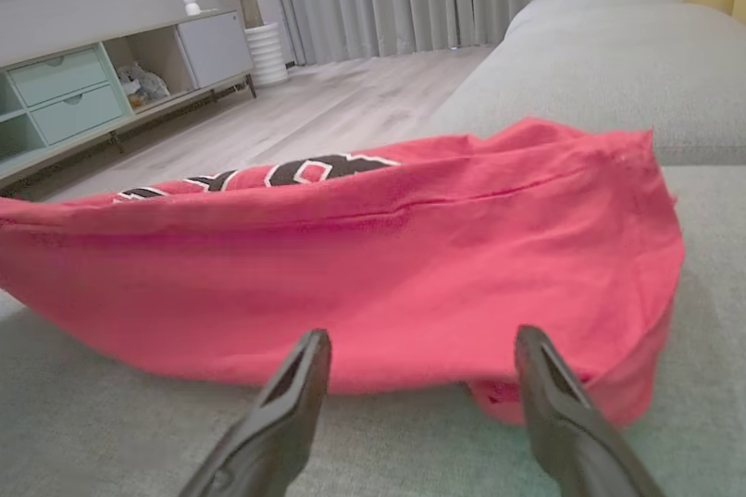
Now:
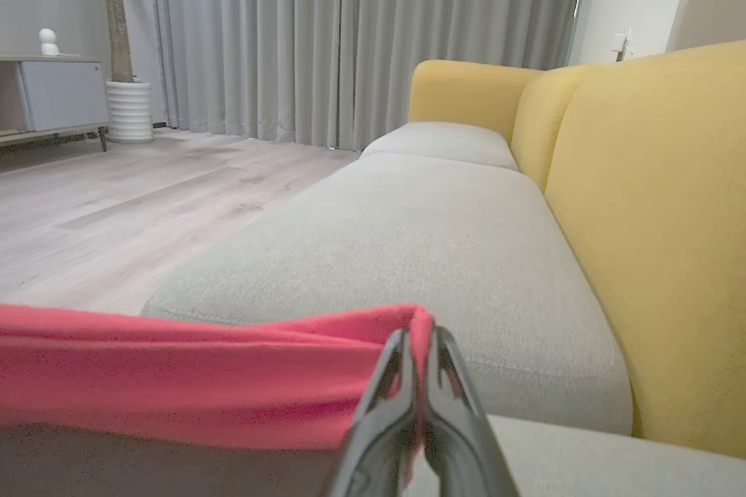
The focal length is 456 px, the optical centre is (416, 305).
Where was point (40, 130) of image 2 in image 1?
[203, 86]
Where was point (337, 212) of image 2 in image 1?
[538, 60]
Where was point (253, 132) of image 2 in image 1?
[374, 51]
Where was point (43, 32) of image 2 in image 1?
out of view
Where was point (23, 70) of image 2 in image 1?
[180, 32]
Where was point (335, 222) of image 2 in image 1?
[544, 66]
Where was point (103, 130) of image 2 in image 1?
[248, 79]
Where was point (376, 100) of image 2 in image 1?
out of view
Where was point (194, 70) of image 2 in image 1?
[311, 0]
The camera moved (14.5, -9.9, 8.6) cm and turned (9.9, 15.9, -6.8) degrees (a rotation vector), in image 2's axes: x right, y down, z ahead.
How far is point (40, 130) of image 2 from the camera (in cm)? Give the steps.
Same point in image 1: (203, 86)
Lens distortion: too large to triangulate
Depth ≈ 213.8 cm
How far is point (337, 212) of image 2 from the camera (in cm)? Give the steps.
Same point in image 1: (538, 60)
Lens distortion: small
Without the rotation = (538, 60) rotated by (-9.9, -15.9, 6.8) degrees = (425, 168)
Parallax in x = 425 - 337 = 88 px
Pixels from centre = 425 - 416 = 9 px
Depth = (focal length × move right - pixels from centre × move ahead) / parallax = (456 × 14.5 - 9 × 8.6) / 88 = (6612 - 77.4) / 88 = 6534.6 / 88 = 74.3 cm
